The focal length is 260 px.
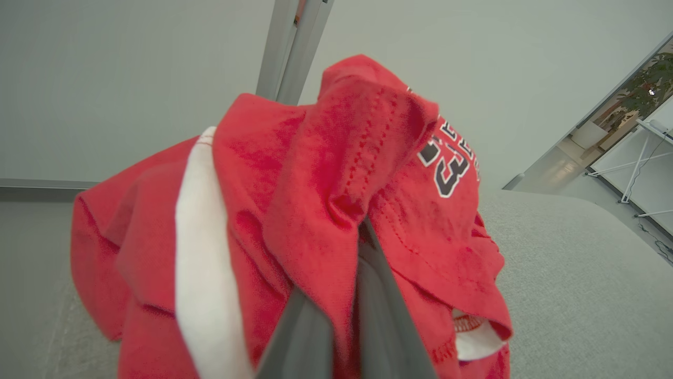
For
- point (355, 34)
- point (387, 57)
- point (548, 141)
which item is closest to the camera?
point (355, 34)

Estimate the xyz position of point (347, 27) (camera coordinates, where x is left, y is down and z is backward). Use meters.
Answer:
(-0.020, -0.261, -0.416)

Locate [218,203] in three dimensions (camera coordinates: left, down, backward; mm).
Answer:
(42, 6, -92)

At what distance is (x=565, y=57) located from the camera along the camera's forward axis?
60.9 cm

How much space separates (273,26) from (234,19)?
0.055 meters

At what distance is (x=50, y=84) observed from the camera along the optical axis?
13.19 inches

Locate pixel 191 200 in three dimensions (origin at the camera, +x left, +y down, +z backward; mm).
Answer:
(51, 4, -90)

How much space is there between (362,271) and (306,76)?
444 mm

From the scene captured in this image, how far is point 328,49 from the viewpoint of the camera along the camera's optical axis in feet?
1.420

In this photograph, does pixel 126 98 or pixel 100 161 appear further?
pixel 100 161

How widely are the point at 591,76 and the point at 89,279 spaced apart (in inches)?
42.48

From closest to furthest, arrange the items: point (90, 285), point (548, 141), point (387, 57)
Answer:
point (90, 285) → point (387, 57) → point (548, 141)

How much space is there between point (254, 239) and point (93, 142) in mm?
506

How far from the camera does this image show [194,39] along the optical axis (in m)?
0.360

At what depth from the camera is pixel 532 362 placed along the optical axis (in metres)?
0.191

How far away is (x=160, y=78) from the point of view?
38.0 cm

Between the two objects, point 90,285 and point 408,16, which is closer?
point 90,285

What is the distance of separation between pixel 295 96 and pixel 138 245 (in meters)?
0.428

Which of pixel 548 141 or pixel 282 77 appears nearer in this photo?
pixel 282 77

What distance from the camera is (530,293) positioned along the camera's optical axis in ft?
0.831

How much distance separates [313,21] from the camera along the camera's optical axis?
0.396m

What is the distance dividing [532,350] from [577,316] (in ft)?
0.355

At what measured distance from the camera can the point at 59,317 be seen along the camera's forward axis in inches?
5.62
